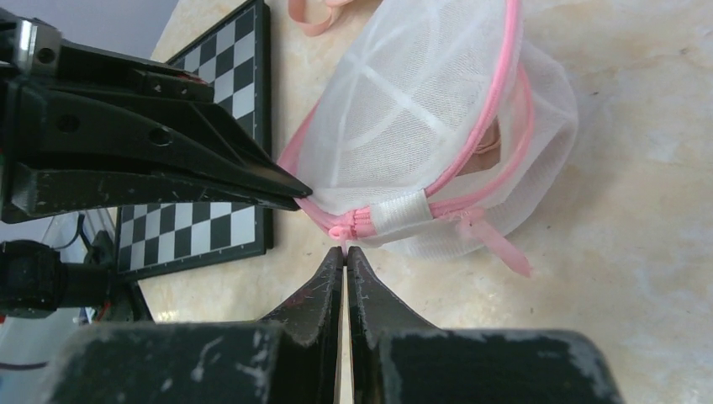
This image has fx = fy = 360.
(1) If I'm looking through this camera, how far away is the point at (405, 198)?
Solution: approx. 14.6 centimetres
(2) i need the depth for the point at (276, 135)
Solution: approx. 39.6 centimetres
(3) Compute the norm of the vector from the point at (405, 198) to the point at (688, 42).
Solution: approx. 20.6 centimetres
(4) What's the depth to the point at (404, 62)?
Solution: approx. 16.5 centimetres
(5) Depth of the point at (88, 185) from the viewer?
Solution: approx. 15.1 centimetres
